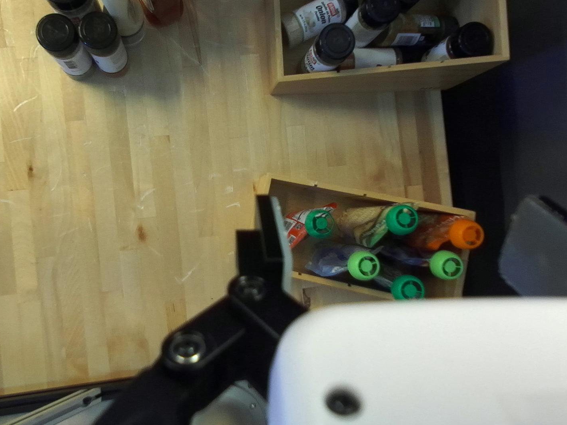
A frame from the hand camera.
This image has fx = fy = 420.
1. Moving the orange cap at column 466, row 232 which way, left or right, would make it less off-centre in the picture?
Left
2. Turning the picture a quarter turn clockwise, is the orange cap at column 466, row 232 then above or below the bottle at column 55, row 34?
Below
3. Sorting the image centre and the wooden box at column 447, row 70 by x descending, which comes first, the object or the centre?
The object
